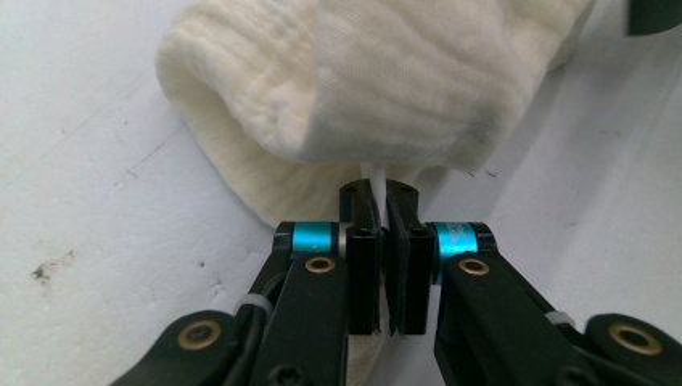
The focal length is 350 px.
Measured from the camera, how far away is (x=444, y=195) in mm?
122

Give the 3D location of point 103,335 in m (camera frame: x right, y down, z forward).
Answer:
(-0.071, 0.043, 0.104)

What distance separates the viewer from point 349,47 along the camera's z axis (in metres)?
0.07

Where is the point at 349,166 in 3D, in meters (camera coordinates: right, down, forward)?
(0.003, -0.008, 0.107)

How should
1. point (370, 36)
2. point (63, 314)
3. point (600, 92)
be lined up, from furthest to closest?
point (600, 92) → point (63, 314) → point (370, 36)

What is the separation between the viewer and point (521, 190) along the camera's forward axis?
0.12 m

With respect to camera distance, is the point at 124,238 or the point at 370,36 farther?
the point at 124,238

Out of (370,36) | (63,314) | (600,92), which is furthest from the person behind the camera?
(600,92)

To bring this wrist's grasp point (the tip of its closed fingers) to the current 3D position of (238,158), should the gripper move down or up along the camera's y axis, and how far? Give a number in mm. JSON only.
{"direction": "up", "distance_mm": 18}

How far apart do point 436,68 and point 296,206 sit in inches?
2.08

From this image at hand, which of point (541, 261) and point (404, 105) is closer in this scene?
point (404, 105)

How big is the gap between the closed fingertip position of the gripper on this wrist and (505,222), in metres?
0.05

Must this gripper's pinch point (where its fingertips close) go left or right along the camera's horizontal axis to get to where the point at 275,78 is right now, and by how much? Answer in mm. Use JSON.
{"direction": "left", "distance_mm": 26}

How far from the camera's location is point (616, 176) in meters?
0.12

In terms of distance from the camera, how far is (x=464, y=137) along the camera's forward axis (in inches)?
3.24

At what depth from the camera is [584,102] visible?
0.455 ft

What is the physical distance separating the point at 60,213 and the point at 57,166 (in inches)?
0.84

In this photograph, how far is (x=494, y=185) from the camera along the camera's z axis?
4.84 inches

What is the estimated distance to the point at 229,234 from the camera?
117 mm

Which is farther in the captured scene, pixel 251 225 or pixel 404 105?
pixel 251 225

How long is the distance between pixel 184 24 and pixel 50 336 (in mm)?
100

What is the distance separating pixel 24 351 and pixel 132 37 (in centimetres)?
13.5

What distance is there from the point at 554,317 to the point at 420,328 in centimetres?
2.8

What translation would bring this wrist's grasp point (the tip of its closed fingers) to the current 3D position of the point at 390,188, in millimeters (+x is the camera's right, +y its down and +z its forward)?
(4, -9, -19)

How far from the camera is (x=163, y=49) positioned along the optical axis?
4.09 inches

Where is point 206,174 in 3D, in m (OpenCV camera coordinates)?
(-0.048, -0.007, 0.124)

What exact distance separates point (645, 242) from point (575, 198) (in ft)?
0.08
